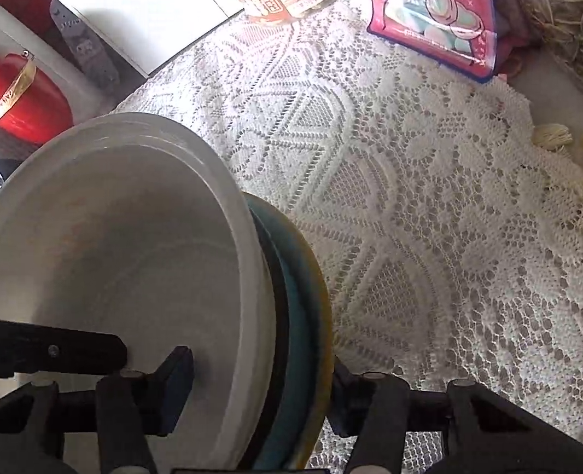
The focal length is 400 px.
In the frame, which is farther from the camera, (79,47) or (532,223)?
(79,47)

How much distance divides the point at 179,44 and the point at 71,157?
1.651m

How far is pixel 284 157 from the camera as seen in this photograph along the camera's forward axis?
0.265m

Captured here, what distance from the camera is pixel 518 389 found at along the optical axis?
13.3 cm

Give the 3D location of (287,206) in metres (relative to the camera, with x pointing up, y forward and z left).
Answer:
(0.018, 0.242, 0.002)

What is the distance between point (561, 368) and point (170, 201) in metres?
0.161

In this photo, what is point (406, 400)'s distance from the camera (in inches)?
3.19

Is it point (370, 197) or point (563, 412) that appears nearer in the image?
point (563, 412)

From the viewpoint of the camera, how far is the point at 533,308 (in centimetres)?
14.4

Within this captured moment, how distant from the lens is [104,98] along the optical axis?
164.5 cm

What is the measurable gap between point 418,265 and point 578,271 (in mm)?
75

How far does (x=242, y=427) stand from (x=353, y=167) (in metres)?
0.181

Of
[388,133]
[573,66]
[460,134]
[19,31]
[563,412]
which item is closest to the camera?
[563,412]

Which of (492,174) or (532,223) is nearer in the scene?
(532,223)

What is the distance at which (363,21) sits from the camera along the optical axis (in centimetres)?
29.9

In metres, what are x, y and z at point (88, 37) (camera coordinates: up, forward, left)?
(0.945, 1.562, 0.910)

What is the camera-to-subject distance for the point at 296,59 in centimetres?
31.7

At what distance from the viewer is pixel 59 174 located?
0.128 metres

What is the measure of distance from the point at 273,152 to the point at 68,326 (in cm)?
17.5

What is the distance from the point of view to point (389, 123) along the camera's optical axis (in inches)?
9.21

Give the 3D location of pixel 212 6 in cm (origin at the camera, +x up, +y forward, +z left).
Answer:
(92.5, 142.7, 29.2)

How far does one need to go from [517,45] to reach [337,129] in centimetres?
13.1

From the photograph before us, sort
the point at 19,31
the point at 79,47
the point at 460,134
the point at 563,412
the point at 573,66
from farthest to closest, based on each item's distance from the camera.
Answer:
the point at 79,47 → the point at 19,31 → the point at 460,134 → the point at 573,66 → the point at 563,412
